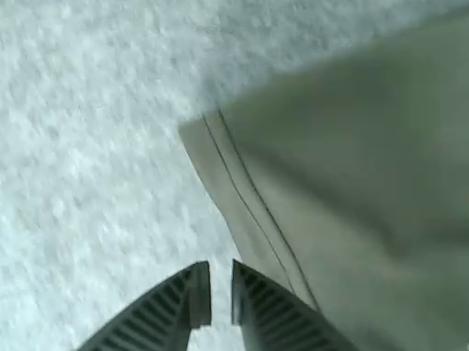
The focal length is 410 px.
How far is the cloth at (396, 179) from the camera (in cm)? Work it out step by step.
Physical size: about 15.9 cm
Opposite edges: (351, 55), (458, 348)
Size in pixels = sqrt((458 - 351)^2 + (348 - 55)^2) = 312 px
Distance from the camera = focal length * physical size / size in pixels = 410 * 15.9 / 312 = 20.9 cm
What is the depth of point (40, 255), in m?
0.226
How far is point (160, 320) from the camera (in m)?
0.104
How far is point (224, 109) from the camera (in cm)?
19.9
